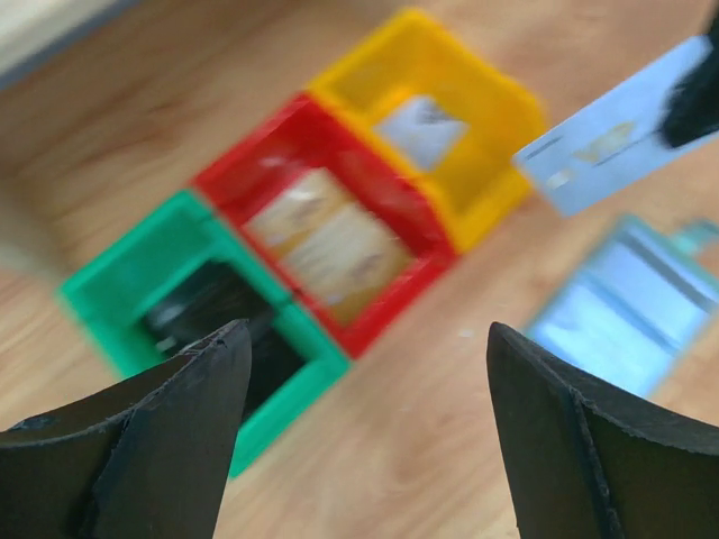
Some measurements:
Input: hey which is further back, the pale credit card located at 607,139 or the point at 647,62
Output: the point at 647,62
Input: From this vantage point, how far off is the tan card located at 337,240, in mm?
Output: 419 mm
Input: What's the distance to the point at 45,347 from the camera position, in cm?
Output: 41.7 cm
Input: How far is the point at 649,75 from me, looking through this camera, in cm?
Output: 20.1 cm
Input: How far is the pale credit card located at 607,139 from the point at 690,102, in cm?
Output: 3.4 cm
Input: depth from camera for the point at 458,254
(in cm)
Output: 38.6 cm
